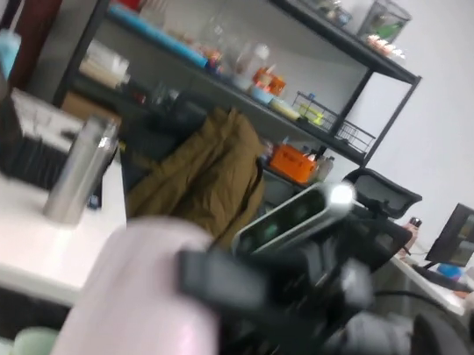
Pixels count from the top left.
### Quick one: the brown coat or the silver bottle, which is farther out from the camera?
the brown coat

